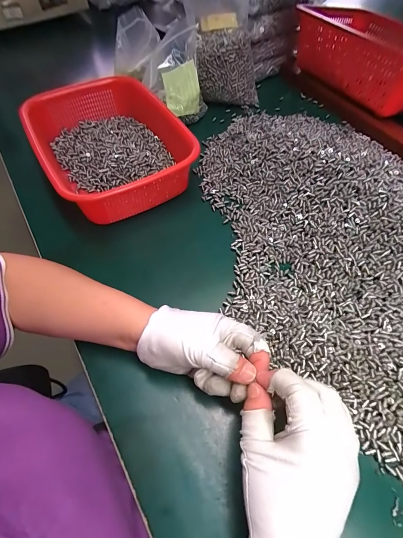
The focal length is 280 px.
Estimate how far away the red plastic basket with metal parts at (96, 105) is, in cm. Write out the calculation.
Opposite edges: (78, 83), (142, 212)
Real size ≈ 23.0 cm
Size in pixels = √((142 - 78)² + (212 - 83)²) = 144 px
Distance = focal length × real size / size in pixels = 280 × 23.0 / 144 = 44.7 cm
